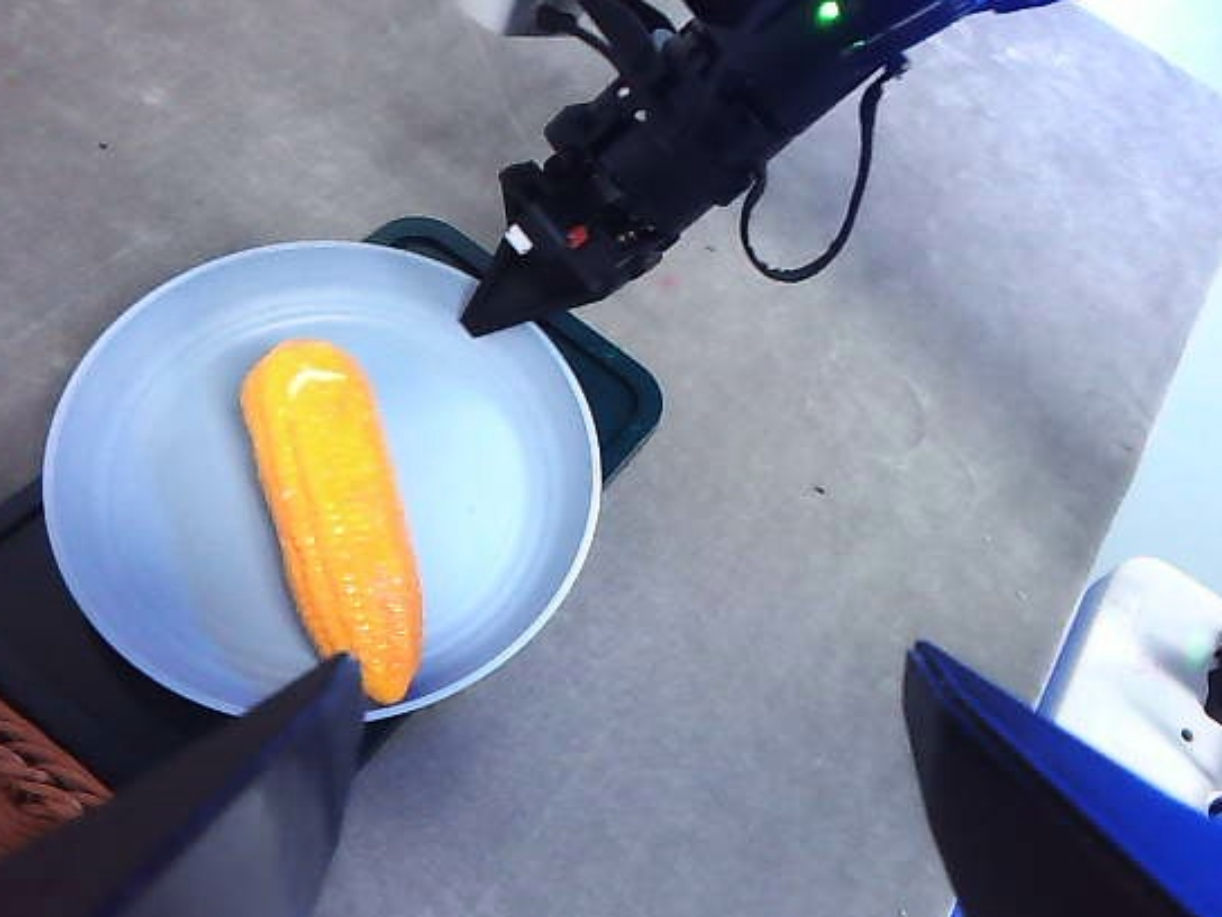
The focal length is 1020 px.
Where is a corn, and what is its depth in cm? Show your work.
Position in the image: (313, 419)
Endpoints: (280, 537), (401, 506)
Size in pixels = sqrt((401 - 280)^2 + (537 - 506)^2) = 125 px
Actual size ≈ 4.6 cm
Distance = focal length * actual size / size in pixels = 1020 * 4.6 / 125 = 37.5 cm
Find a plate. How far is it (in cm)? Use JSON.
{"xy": [158, 520], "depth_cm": 39.0}
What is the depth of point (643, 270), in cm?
42.6
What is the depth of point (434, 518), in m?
0.423
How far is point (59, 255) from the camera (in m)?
0.455
